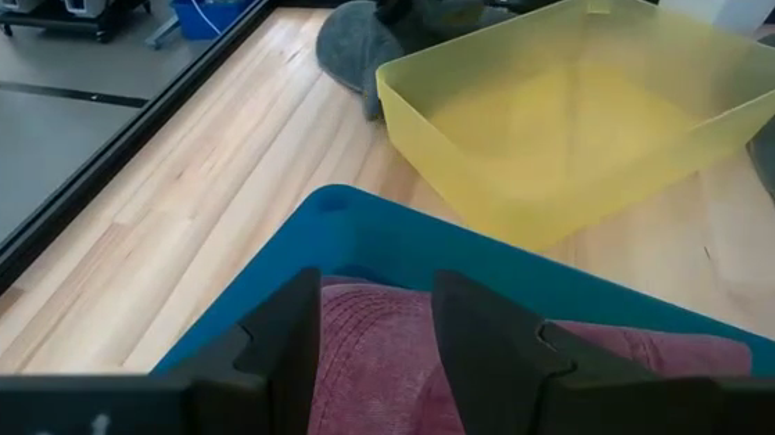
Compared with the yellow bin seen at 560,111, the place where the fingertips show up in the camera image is lower.
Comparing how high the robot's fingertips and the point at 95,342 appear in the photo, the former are higher.
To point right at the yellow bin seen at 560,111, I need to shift 0.20 m to the right and 0.00 m up.
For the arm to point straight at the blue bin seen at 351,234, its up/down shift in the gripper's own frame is 0.06 m down.
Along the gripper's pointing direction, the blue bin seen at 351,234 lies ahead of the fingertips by 0.19 m.
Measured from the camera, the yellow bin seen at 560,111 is 0.43 m away.
